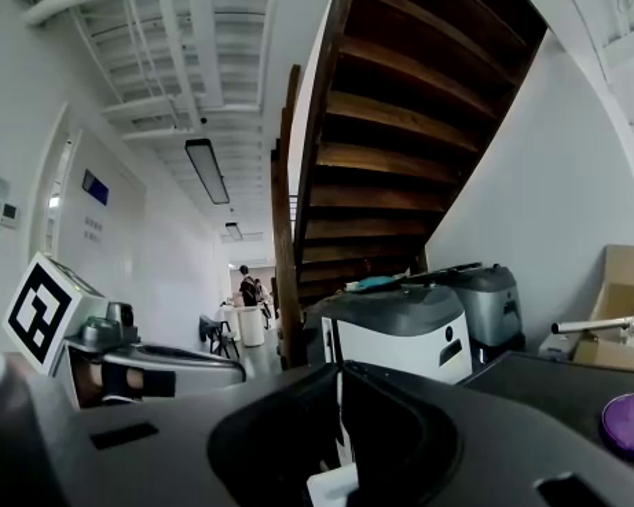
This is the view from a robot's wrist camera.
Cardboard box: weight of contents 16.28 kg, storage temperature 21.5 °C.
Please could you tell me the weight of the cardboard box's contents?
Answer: 16.28 kg
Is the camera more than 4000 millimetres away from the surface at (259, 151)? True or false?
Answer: False.
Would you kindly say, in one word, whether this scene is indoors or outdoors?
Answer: Indoors
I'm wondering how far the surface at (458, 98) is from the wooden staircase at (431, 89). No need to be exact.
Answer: 195 millimetres.
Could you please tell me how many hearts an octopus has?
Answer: Three hearts
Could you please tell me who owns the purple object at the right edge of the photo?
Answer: The photo can't show that.
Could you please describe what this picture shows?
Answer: A wide-angle view of a white-walled interior shows the underside of some wooden steps, grey and white machines, a cube with a black-and-white marker, a cardboard box and people in the background.
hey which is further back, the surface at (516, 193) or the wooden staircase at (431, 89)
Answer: The surface at (516, 193).
